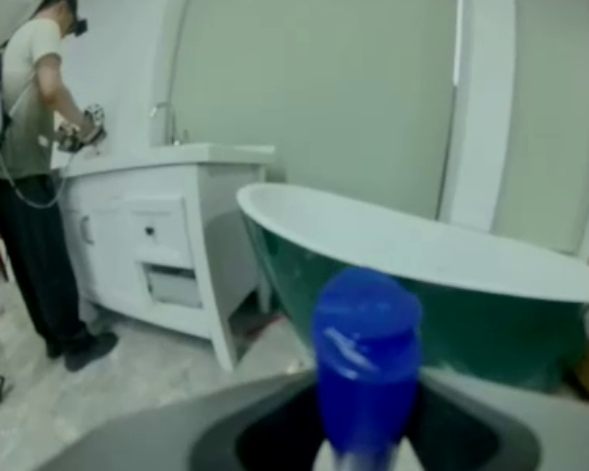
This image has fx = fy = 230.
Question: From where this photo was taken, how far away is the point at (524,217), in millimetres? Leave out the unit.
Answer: 876

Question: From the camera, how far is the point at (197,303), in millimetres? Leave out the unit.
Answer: 829

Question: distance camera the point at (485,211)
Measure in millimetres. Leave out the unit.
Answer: 804

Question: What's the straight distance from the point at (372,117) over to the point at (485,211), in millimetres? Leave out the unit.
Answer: 680

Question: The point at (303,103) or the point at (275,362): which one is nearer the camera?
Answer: point at (275,362)

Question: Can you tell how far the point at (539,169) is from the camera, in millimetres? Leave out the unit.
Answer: 786

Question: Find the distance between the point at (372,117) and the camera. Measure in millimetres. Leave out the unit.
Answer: 1017

